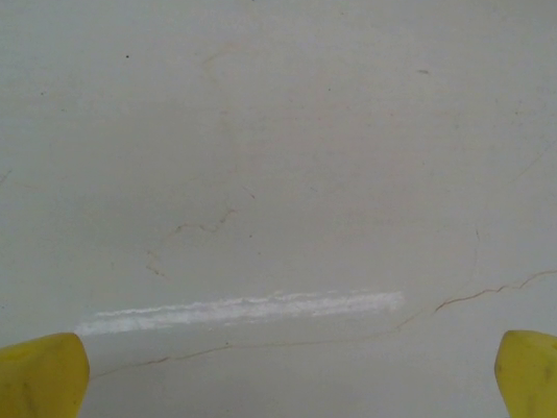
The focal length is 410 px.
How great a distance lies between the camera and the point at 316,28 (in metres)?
0.150

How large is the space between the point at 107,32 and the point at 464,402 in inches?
8.73

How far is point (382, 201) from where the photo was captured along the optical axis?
169 mm

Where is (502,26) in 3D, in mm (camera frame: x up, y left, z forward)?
(78, -96, 171)

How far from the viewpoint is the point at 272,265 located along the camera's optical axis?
0.526ft

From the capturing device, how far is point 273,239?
159mm

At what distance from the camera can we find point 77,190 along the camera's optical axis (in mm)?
137

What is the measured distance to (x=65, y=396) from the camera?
0.089 meters

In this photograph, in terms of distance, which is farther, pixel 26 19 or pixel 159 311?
pixel 159 311

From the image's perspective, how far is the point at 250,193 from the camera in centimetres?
15.3

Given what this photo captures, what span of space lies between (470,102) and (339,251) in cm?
8.5

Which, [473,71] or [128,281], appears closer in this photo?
[128,281]

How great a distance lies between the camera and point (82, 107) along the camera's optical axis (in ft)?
0.438

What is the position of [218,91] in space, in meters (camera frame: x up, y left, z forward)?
(0.042, 0.021, 0.144)

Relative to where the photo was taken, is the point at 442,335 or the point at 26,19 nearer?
the point at 26,19

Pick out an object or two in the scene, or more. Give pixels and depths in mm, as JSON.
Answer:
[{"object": "white scuff", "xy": [241, 309], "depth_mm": 160}]

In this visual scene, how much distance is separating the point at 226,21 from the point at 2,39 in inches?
2.75

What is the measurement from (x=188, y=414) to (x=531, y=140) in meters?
0.189
